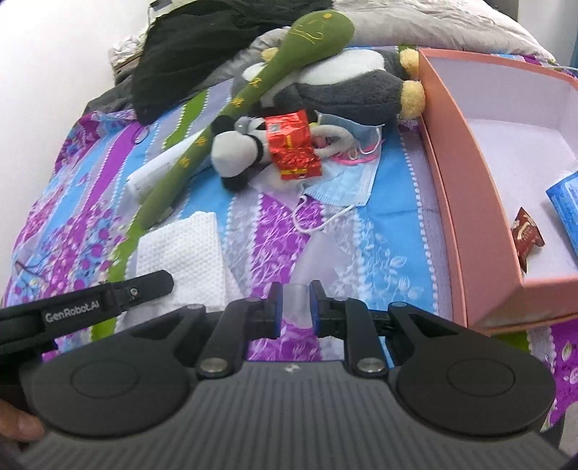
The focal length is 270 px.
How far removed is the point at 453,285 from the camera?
0.677ft

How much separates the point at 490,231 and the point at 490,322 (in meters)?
0.07

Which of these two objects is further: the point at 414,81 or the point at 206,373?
the point at 414,81

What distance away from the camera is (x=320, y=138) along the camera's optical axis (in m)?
0.35

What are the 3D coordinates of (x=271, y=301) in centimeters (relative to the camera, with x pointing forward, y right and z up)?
(10.4, -0.9, -3.1)

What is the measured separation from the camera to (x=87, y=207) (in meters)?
0.44

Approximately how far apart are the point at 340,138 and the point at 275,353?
0.871 ft

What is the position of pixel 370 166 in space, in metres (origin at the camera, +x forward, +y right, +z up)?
(0.334, 0.100, 0.074)

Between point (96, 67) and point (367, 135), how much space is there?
6.118 feet

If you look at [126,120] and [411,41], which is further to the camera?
[126,120]

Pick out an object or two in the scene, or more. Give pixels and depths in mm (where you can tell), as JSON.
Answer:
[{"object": "clear plastic bag", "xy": [318, 260]}, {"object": "pink open box", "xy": [466, 202], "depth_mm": 189}, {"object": "small red wrapper", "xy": [525, 235]}, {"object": "blue packet", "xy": [565, 202]}]

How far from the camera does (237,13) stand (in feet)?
1.63

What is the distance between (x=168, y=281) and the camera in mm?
185

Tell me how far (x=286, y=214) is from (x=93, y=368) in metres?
0.28

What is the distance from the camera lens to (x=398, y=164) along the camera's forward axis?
1.065 ft

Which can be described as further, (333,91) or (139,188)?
(139,188)

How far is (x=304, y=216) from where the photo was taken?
0.31 meters

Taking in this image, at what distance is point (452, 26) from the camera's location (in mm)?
438
